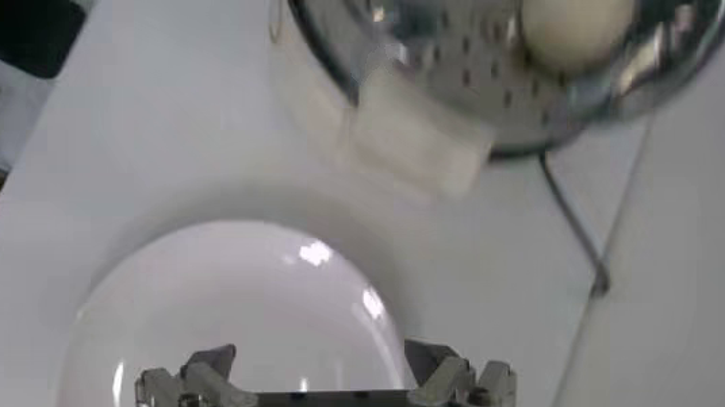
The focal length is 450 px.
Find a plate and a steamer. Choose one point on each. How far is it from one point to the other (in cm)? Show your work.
Plate: at (240, 311), depth: about 42.4 cm
Steamer: at (510, 81), depth: about 32.6 cm
Offset across the image: about 28.0 cm
Depth offset = 42.4 - 32.6 = 9.8 cm
Total distance = sqrt(offset across the image^2 + depth offset^2) = sqrt(28.0^2 + 9.8^2) = 29.7 cm
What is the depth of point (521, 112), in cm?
32.7
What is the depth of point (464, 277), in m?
0.473
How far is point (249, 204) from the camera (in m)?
0.435
